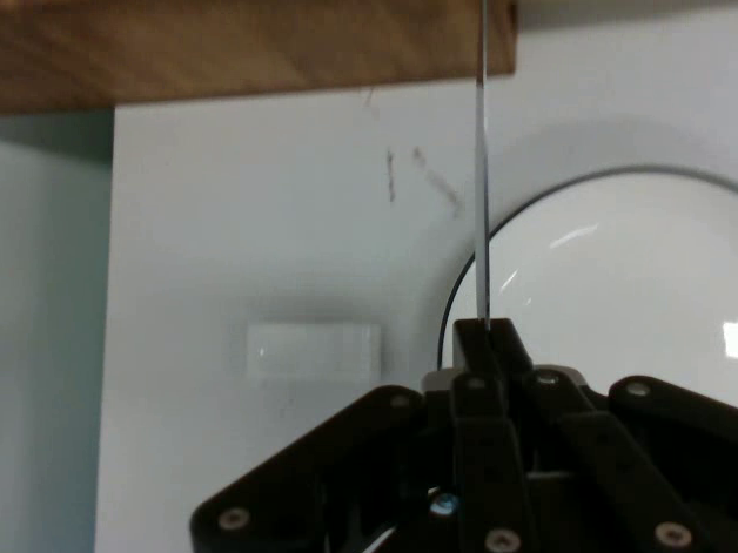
Checking: how far is the rest block at (313, 351) from my camera right now? Measure in mm.
around 381 millimeters

what depth is pixel (371, 62) at
Measure in mm.
around 356 millimeters

which one closer to camera, pixel (95, 209) or the plate at (617, 277)?
the plate at (617, 277)

Pixel (169, 456) vs pixel (677, 38), which is nearer the lens?
pixel (677, 38)

Not the pixel distance, the real one: how far is the rest block at (313, 351) from the plate at (617, 277)? Measure in mm.
around 159 millimeters

Find the depth of pixel (670, 95). Measure in mm.
around 349 millimeters

what depth is pixel (323, 378) at
Measure in mm.
around 389 millimeters

Depth estimate for pixel (368, 270), please. Measure in mm.
around 387 millimeters

